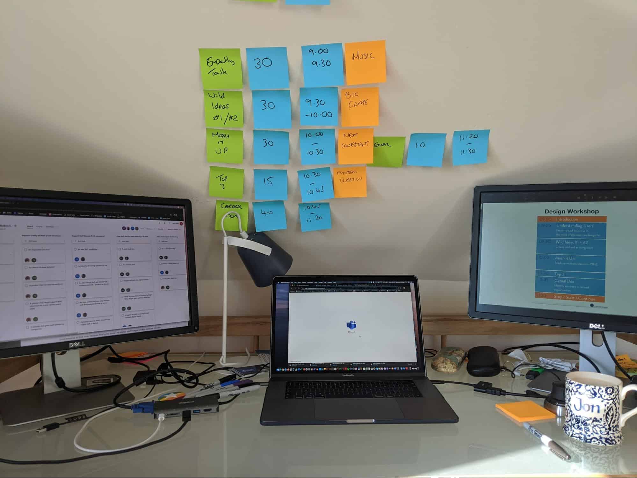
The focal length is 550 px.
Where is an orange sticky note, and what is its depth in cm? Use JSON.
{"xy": [365, 62], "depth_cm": 101.8}
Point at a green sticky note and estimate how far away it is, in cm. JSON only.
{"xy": [221, 68], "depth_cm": 101.7}
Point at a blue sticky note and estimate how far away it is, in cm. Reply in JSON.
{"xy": [267, 68], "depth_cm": 102.4}
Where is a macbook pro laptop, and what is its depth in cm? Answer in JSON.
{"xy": [348, 353], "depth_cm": 108.7}
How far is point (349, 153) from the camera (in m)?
1.109
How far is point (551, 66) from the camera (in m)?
1.039
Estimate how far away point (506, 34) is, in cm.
100.3
